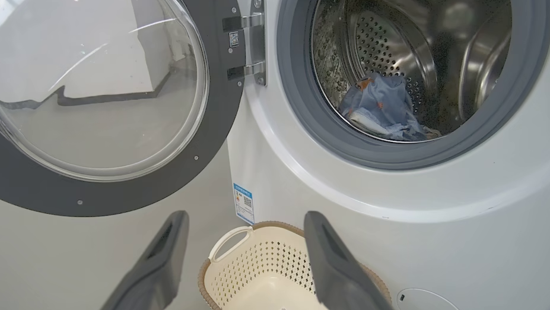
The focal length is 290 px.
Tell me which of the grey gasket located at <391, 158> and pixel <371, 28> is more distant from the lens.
Pixel <371, 28>.
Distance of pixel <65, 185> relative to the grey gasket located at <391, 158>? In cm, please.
45.4cm.
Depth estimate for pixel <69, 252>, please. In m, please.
0.645m.
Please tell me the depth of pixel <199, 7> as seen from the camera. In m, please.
0.384m.
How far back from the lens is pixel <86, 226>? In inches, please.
28.6in.
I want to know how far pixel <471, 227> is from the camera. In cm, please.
37.0cm.
